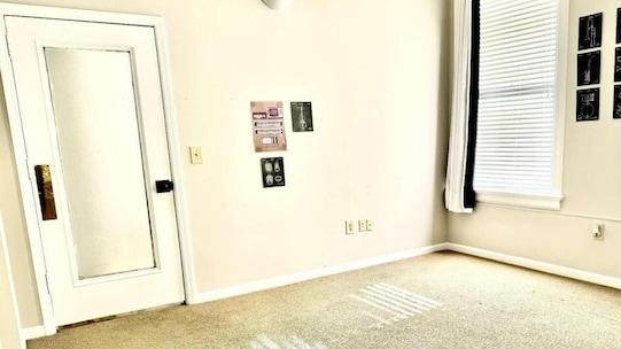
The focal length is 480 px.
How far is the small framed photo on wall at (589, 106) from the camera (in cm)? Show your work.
Edges: (587, 88), (587, 121)
Real size ≈ 25.4 cm
Size in pixels = 121 − 88 = 33 px
Depth = focal length × real size ÷ size in pixels = 480 × 25.4 ÷ 33 = 369.5 cm
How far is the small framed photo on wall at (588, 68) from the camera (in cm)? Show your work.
Edges: (589, 51), (589, 85)
Real size ≈ 25.5 cm
Size in pixels = 85 − 51 = 34 px
Depth = focal length × real size ÷ size in pixels = 480 × 25.5 ÷ 34 = 360.0 cm
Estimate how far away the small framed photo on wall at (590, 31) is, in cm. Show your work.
Edges: (590, 14), (589, 49)
Real size ≈ 26.1 cm
Size in pixels = √((590 − 589)² + (49 − 14)²) = 35 px
Depth = focal length × real size ÷ size in pixels = 480 × 26.1 ÷ 35 = 357.9 cm
